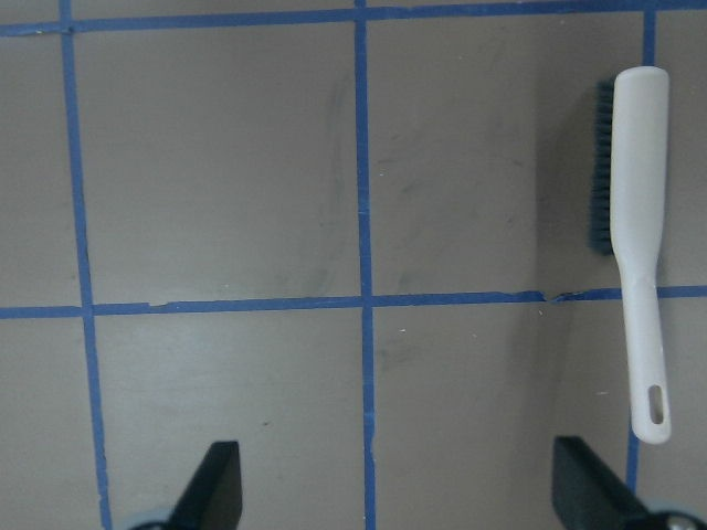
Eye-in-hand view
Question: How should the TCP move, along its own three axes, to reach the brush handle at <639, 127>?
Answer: right by 196 millimetres, up by 140 millimetres and forward by 229 millimetres

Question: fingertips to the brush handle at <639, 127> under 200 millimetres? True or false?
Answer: false

